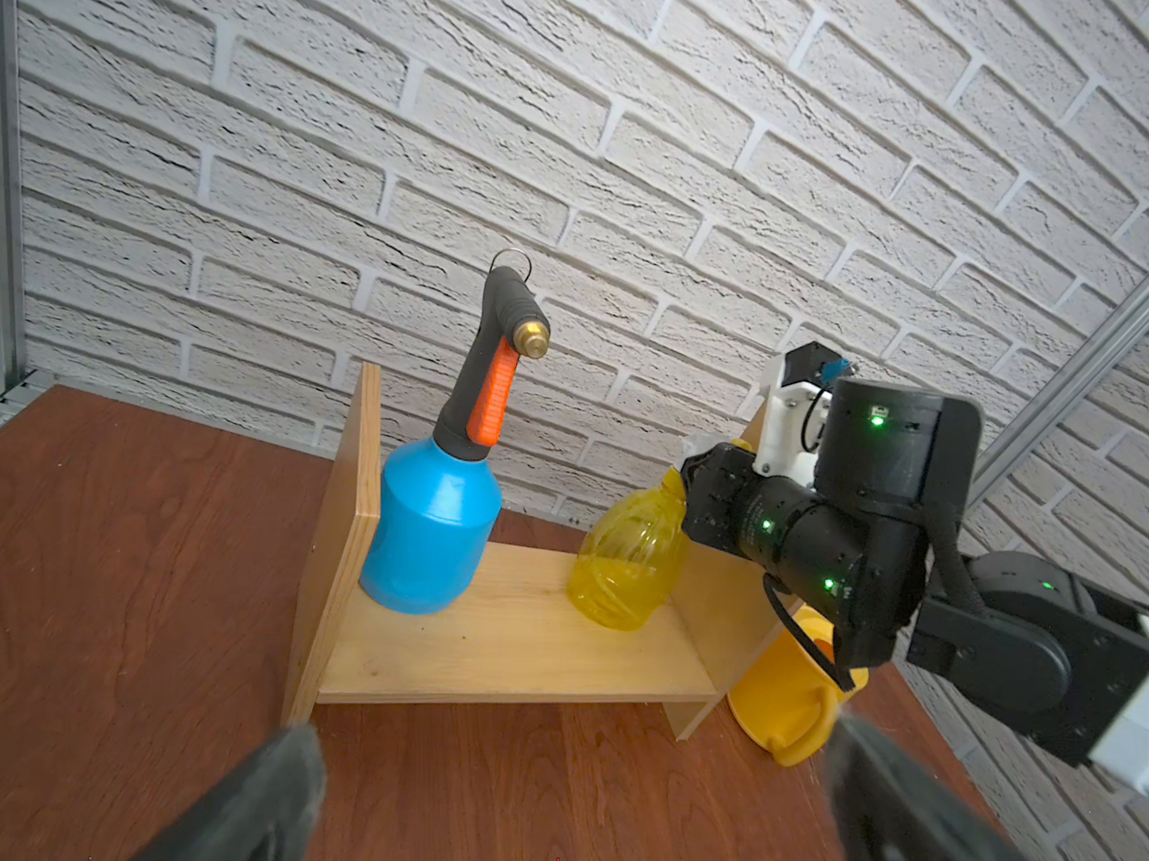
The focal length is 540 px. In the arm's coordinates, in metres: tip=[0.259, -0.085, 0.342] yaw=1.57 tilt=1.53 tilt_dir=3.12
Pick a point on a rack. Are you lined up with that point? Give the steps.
Rack: at (511, 647)
Going straight down, the gripper lands: below the image
Offset right in the image ≈ 0.065 m
Offset up in the image ≈ 0.238 m
Image right, in the arm's axes = (cos(yaw), sin(yaw)) = (cos(1.57), sin(1.57)) = (0.001, 1.000)
Image up, in the arm's axes = (-sin(yaw), cos(yaw)) = (-1.000, 0.001)
Move = offset right × image right + offset up × image up = 0.065 × (0.001, 1.000) + 0.238 × (-1.000, 0.001) = (-0.238, 0.065) m
Target = tip + move = (0.259, -0.085) + (-0.238, 0.065) = (0.021, -0.020) m
Distance to move = √((-0.238)² + 0.065²) = 0.247 m
Lined up (within 0.02 m)? 0.247 ≥ 0.02, so no
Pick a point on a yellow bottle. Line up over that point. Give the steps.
Yellow bottle: at (625, 559)
Going straight down, the gripper lands: below the image
Offset right in the image ≈ 0.130 m
Offset up in the image ≈ 0.286 m
Image right, in the arm's axes = (cos(yaw), sin(yaw)) = (cos(1.57), sin(1.57)) = (0.001, 1.000)
Image up, in the arm's axes = (-sin(yaw), cos(yaw)) = (-1.000, 0.001)
Move = offset right × image right + offset up × image up = 0.130 × (0.001, 1.000) + 0.286 × (-1.000, 0.001) = (-0.286, 0.130) m
Target = tip + move = (0.259, -0.085) + (-0.286, 0.130) = (-0.027, 0.045) m
Distance to move = √((-0.286)² + 0.130²) = 0.314 m
Lined up before the move (within 0.02 m)? 0.314 ≥ 0.02, so no
